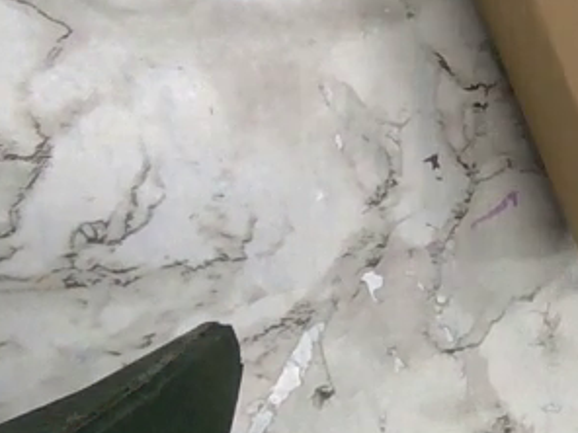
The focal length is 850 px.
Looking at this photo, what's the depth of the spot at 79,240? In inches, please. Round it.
It's about 8 in away.
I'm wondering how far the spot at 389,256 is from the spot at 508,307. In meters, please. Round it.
Close to 0.06 m.
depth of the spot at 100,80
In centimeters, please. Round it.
Depth: 22 cm.
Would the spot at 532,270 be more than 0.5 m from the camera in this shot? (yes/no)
no
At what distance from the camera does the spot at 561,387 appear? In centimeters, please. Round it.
31 cm, roughly.
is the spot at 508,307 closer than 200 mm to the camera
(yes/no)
no
